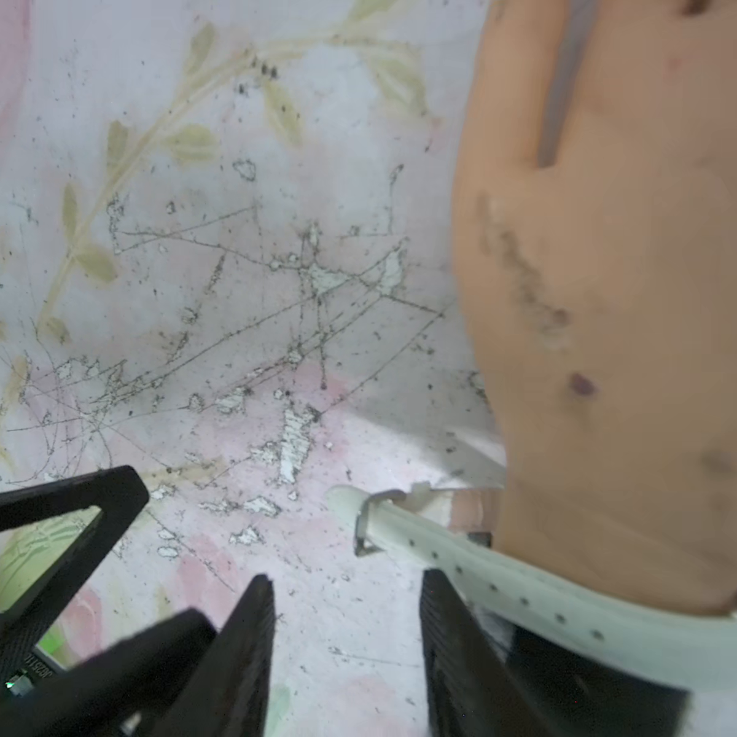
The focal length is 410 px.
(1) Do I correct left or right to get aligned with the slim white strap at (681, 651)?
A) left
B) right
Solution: B
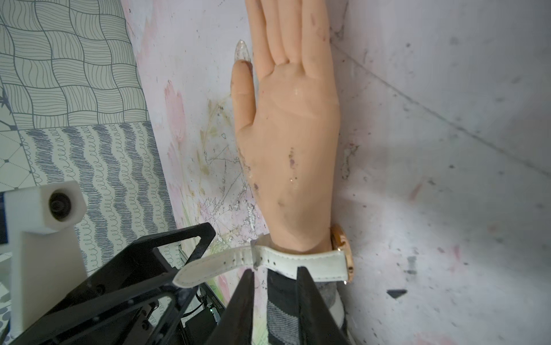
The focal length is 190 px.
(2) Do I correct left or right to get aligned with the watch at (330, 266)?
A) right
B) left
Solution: A
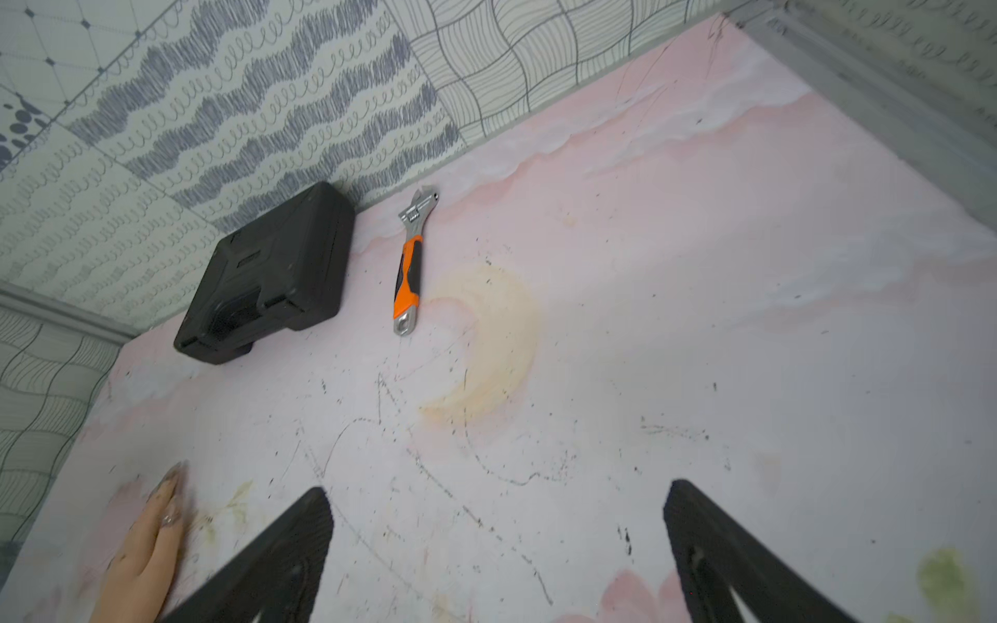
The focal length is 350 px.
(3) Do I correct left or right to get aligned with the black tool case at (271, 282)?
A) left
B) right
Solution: A
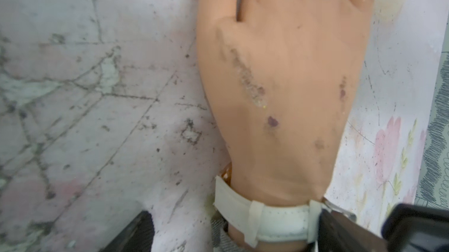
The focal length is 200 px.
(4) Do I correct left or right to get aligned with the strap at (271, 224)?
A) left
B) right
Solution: B
